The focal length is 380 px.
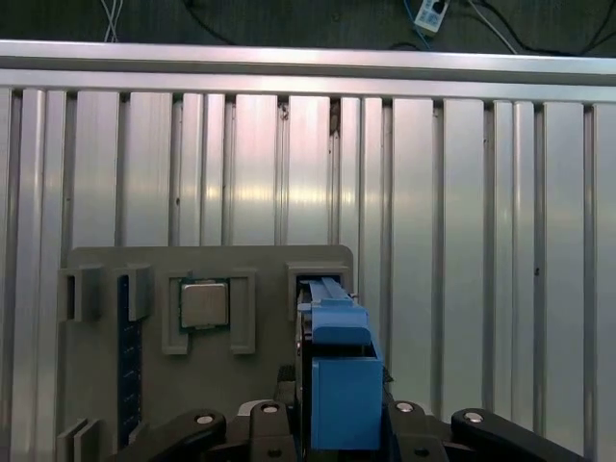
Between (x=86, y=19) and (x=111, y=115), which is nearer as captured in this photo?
(x=111, y=115)

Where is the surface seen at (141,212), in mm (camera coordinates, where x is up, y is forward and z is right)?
(17, 286, -124)

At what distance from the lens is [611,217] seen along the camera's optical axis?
0.296m

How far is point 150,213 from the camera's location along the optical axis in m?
0.286

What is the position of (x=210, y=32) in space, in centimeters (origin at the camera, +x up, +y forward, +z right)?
(60.4, 112.7, -28.4)

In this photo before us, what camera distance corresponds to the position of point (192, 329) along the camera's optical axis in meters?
0.269

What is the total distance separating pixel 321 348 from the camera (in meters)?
0.122

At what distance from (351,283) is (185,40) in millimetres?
1114

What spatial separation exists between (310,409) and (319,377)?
0.013 meters

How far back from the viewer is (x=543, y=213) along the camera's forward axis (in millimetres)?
296

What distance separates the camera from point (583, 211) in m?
0.298

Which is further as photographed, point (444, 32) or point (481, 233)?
point (444, 32)

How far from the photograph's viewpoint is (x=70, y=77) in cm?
28.6

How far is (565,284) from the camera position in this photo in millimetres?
294

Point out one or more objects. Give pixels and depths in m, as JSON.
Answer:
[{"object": "slatted metal table", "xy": [462, 241], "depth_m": 0.292}, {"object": "small square silver chip", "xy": [204, 303], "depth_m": 0.268}, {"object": "blue memory stick", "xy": [123, 356], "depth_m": 0.253}, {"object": "disk", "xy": [337, 366], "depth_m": 0.116}]

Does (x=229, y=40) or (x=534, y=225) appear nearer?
(x=534, y=225)

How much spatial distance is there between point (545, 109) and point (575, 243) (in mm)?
108

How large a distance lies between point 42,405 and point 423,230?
31.2cm
